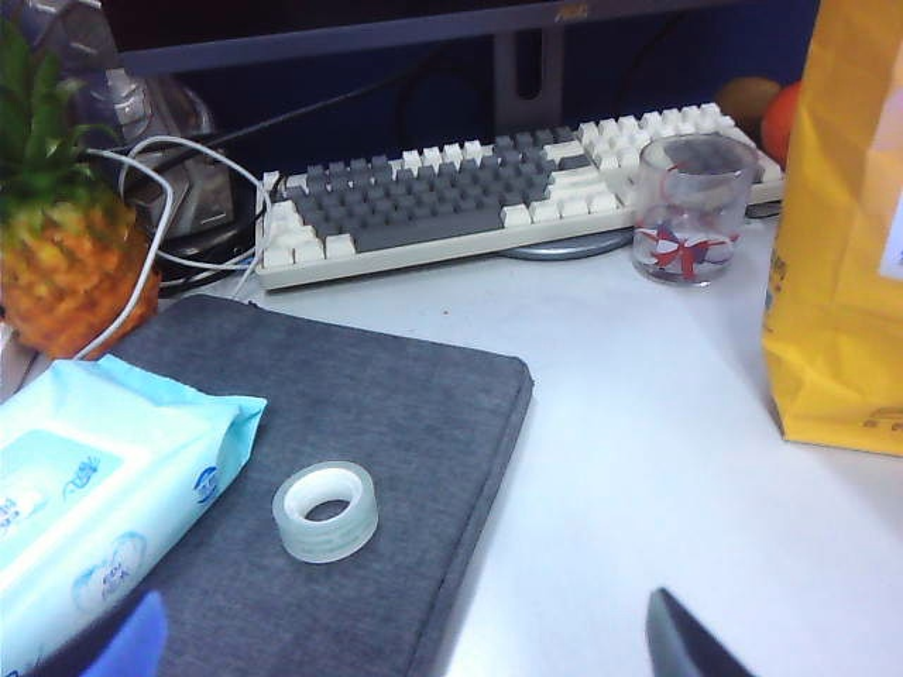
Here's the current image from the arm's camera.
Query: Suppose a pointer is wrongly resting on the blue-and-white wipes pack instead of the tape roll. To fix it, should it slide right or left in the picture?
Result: right
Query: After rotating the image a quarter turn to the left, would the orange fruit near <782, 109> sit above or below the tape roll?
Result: above
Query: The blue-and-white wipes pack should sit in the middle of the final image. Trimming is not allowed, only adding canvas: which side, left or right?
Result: left
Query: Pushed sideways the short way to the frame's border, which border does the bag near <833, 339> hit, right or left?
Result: right
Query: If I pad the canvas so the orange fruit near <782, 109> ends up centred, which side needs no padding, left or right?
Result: left
